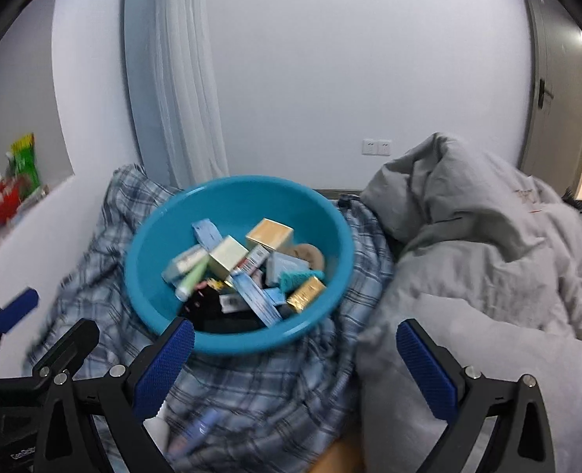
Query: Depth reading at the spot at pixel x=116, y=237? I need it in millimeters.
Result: 402 millimeters from the camera.
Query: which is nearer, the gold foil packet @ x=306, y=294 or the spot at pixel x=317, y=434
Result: The spot at pixel x=317, y=434, I think.
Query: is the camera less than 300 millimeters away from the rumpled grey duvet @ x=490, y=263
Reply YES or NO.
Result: YES
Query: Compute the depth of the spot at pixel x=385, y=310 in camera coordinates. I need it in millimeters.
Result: I'd estimate 228 millimeters.
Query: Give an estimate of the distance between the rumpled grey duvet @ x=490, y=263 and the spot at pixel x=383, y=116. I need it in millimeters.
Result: roughly 1204 millimeters
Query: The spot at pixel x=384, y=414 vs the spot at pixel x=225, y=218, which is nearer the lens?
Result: That's the spot at pixel x=384, y=414.
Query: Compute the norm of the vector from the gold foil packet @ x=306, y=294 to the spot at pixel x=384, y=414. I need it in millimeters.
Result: Estimated: 167 millimeters.
